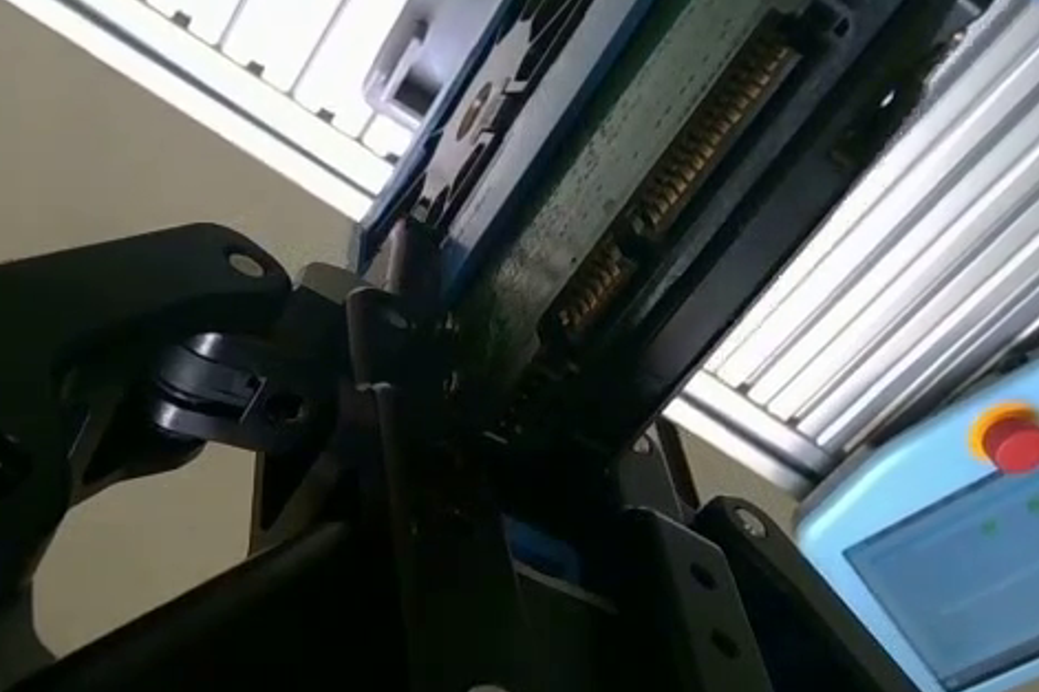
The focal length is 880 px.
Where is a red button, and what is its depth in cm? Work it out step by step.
Pixel: (1013, 444)
Opposite edges: (994, 423), (1038, 466)
Size in pixels = sqrt((1038 - 994)**2 + (466 - 423)**2) = 62 px
True size ~ 3.0 cm
Distance = focal length * true size / size in pixels = 880 * 3.0 / 62 = 42.6 cm
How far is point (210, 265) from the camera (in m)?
0.108
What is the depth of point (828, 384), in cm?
49.8
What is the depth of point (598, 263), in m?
0.109
